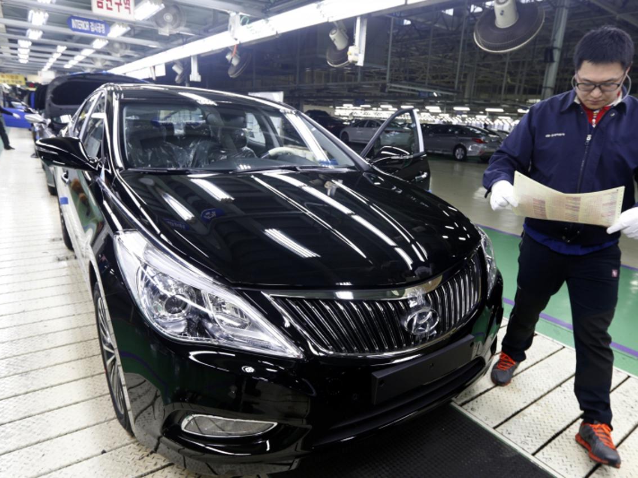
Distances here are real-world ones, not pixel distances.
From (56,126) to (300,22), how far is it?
13.7ft

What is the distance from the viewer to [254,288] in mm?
1151

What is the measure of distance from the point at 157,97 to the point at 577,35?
53.7ft

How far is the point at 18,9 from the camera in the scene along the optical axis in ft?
42.9

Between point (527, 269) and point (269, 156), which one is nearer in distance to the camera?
point (527, 269)

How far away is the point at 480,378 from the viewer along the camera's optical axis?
5.17ft

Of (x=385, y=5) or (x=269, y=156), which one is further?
(x=385, y=5)

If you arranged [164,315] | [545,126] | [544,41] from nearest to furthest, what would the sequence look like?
1. [164,315]
2. [545,126]
3. [544,41]

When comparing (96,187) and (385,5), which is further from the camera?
(385,5)

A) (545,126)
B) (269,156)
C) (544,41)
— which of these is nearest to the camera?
(545,126)

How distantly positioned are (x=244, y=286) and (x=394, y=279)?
1.44 feet

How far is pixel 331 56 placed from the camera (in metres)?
8.32

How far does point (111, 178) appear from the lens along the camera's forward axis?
174cm

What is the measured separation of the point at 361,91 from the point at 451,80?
361 inches

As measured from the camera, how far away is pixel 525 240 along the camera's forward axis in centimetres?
179

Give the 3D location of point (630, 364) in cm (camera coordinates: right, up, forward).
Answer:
(167, -67, 221)

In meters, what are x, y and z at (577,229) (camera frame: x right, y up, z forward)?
(0.95, 0.04, 1.52)

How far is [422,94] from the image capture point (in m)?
13.9

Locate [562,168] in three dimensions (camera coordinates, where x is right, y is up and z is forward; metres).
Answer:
(0.90, 0.26, 1.54)

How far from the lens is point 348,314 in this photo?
1175 millimetres

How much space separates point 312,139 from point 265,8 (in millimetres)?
7680

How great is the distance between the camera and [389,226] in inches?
60.4

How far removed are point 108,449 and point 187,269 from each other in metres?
0.84
